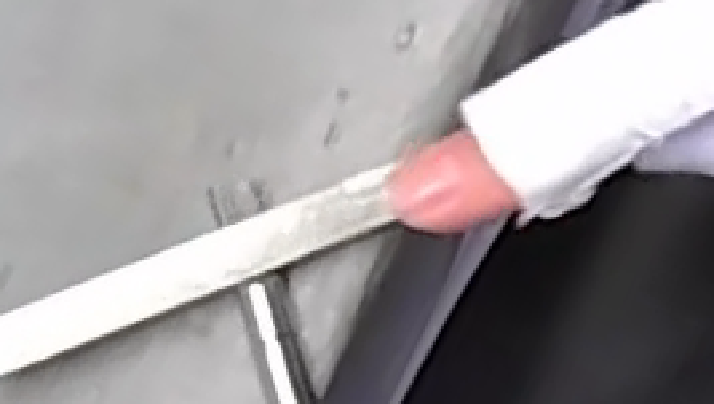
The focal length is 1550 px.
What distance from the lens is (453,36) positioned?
0.27 metres

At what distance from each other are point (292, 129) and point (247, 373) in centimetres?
4.3

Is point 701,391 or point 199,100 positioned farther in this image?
point 701,391

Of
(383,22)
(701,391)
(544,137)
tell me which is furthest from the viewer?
(701,391)

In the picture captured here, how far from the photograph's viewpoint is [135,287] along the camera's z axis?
0.836 ft

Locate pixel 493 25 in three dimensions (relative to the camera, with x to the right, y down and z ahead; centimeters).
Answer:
(2.4, -3.1, 27.4)

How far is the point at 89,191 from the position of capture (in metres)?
0.27

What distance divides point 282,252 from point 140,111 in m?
0.04

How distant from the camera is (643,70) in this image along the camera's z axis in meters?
0.24

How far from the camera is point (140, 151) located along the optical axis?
27.2 centimetres

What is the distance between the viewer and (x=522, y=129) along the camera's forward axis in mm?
250

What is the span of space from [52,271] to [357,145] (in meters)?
0.06

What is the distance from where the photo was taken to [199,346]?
0.862 feet

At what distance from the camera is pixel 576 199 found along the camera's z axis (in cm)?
25.2

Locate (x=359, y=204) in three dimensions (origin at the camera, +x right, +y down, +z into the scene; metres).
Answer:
(0.000, 0.000, 0.258)

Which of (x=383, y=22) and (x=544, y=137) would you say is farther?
(x=383, y=22)

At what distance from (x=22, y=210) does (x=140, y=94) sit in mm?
29

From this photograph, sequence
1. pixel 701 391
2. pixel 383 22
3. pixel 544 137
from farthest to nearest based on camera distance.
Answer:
1. pixel 701 391
2. pixel 383 22
3. pixel 544 137

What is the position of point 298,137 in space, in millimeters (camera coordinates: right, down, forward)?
(-10, -11, 270)

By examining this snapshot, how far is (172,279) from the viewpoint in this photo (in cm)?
25.6

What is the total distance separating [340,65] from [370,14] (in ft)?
0.03

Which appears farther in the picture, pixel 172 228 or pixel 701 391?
pixel 701 391
